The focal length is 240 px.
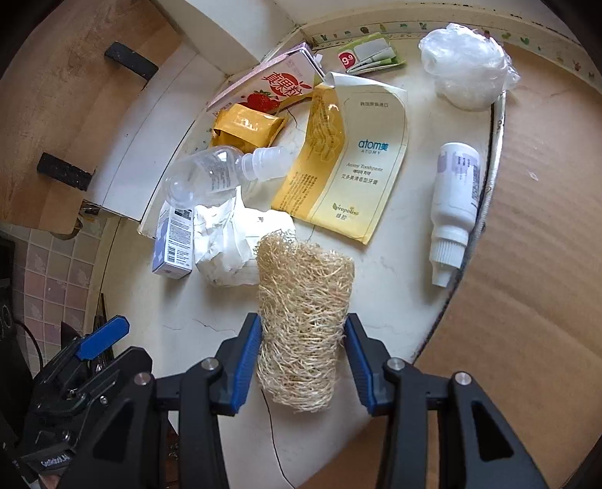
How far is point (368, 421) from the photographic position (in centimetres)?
9.9

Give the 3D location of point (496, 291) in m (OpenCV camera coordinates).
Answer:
(0.091, 0.021, 0.080)

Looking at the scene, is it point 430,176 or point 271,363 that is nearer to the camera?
point 271,363

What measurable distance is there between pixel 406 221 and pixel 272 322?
9.2 cm

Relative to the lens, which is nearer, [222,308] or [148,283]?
[222,308]

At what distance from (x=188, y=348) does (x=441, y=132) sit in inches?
11.24

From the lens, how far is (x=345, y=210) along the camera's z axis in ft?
0.49

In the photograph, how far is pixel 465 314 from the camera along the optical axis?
0.09 metres

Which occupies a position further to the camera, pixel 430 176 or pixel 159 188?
pixel 159 188

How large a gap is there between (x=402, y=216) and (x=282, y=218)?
8.2cm

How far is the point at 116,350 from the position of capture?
0.36m

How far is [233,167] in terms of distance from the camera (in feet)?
0.64

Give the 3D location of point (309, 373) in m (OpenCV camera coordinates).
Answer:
(0.004, 0.059, 0.097)

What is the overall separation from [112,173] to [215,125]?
17.0 centimetres

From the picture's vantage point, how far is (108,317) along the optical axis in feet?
1.50

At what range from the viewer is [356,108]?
0.14m

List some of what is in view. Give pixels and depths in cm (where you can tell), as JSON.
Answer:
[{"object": "yellow toothpaste pouch", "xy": [350, 162], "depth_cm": 15.8}, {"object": "small white bottle", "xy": [452, 200], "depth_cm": 9.2}, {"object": "small green packet", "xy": [372, 55]}, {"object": "tan loofah sponge", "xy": [303, 323], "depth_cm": 10.3}, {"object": "crumpled plastic bag", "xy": [468, 64]}, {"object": "wooden board", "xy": [63, 89]}]

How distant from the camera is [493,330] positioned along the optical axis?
0.248 ft
